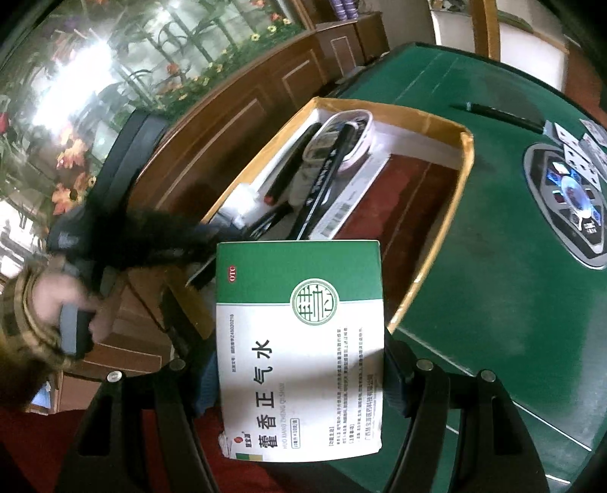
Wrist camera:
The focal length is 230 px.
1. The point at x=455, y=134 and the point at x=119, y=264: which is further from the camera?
the point at x=455, y=134
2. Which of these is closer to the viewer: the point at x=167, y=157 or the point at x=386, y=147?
the point at x=386, y=147
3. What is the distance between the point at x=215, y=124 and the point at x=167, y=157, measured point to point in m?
approximately 0.238 m
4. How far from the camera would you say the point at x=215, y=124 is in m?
approximately 0.787 m
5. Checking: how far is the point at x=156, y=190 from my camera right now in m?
approximately 0.734 m
